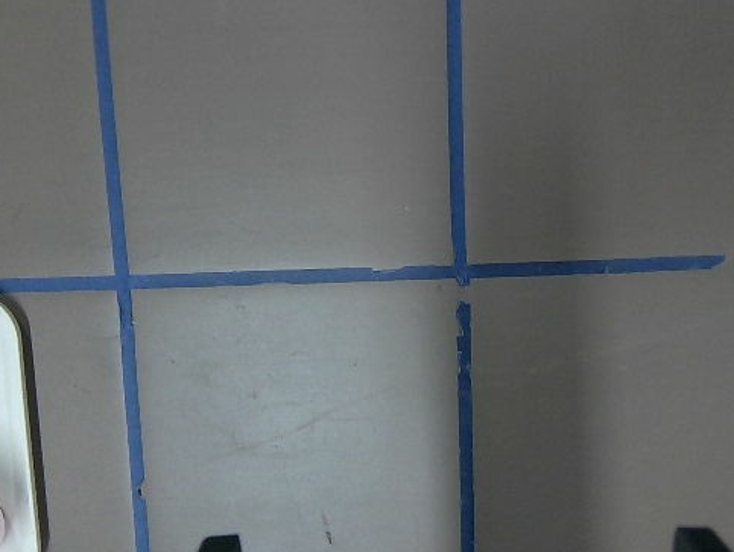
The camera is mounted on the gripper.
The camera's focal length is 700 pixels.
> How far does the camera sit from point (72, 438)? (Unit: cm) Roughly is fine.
52 centimeters.
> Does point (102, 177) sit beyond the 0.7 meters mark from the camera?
No.
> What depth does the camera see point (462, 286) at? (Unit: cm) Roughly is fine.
50 centimeters.
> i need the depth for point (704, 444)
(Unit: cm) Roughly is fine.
50 centimeters.
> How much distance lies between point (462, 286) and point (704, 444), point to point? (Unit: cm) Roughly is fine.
21 centimeters.
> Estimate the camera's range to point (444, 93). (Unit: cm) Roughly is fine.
48 centimeters.
